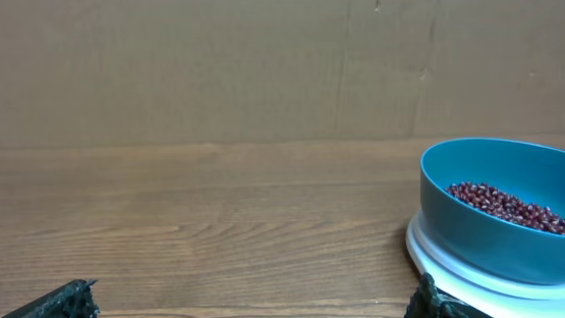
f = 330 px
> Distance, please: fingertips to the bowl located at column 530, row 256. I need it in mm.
241 mm.
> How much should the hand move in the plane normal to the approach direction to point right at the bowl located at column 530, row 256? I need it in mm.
Right 196 mm, then down 78 mm.
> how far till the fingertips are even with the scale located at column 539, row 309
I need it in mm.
119 mm.
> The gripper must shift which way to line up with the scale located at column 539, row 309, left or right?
Right.
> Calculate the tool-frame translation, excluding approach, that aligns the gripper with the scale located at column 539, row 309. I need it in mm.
Right 224 mm, then down 132 mm.
